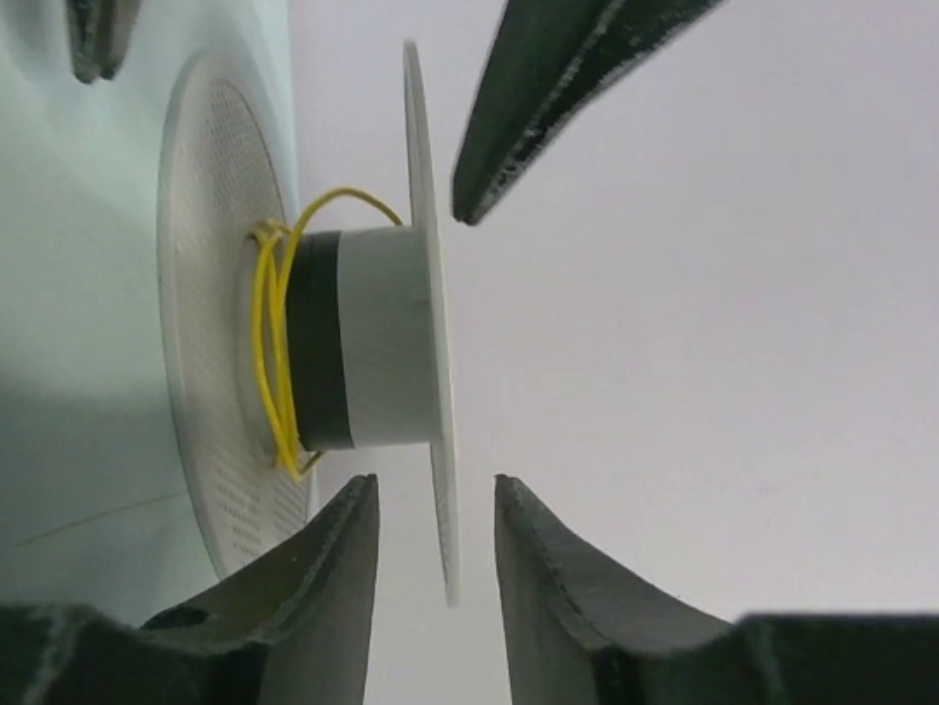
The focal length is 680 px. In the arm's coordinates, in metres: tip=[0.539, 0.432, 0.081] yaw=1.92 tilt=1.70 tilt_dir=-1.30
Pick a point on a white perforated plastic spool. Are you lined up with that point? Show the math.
White perforated plastic spool: pixel (219, 186)
Where the gripper would land if it went straight down: (152, 517)
Offset right in the image ~ -0.112 m, after correcting for the viewing angle (in raw pixels, the point is right of the landing spot)
Offset up in the image ~ -0.001 m
Image right, in the arm's axes = (cos(yaw), sin(yaw)) = (cos(1.92), sin(1.92)) = (-0.342, 0.940)
Image up, in the arm's axes = (-sin(yaw), cos(yaw)) = (-0.940, -0.342)
Move = offset right * image right + offset up * image up = -0.112 * (-0.342, 0.940) + (-0.001) * (-0.940, -0.342) = (0.039, -0.105) m
Target = tip + move = (0.539, 0.432) + (0.039, -0.105) = (0.578, 0.327) m
Length of the move = sqrt(0.039**2 + (-0.105)**2) = 0.112 m
Lined up (within 0.02 m)? 0.112 >= 0.02, so no
